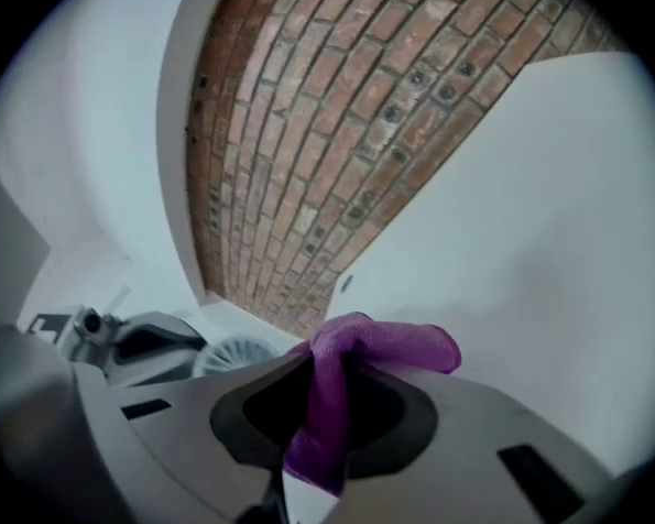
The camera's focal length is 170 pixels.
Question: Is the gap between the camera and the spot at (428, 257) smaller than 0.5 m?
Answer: Yes.

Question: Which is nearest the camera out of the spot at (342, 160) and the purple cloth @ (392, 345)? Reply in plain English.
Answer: In the comparison between the spot at (342, 160) and the purple cloth @ (392, 345), the closer to the camera is the purple cloth @ (392, 345).

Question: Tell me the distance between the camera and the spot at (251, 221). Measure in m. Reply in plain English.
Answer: The z-distance from the camera to the spot at (251, 221) is 0.564 m.

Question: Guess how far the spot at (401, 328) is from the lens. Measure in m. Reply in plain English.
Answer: Relative to the camera, the spot at (401, 328) sits at a depth of 0.102 m.

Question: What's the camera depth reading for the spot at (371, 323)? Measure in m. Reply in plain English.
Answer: The photo places the spot at (371, 323) at a depth of 0.100 m.

